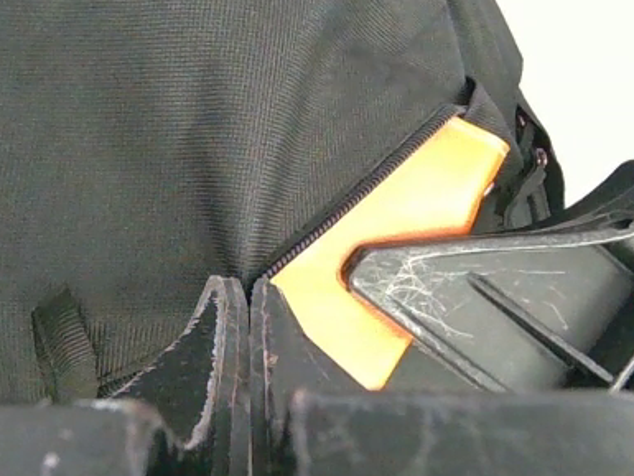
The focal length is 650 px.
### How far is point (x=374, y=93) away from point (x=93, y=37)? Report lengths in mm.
84 mm

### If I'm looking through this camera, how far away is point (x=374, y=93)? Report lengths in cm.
19.7 cm

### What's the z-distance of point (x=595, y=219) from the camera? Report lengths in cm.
20.5 cm

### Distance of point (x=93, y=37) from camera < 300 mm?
yep

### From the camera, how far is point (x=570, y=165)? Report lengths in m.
0.397 m

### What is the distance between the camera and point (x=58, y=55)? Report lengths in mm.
173 mm

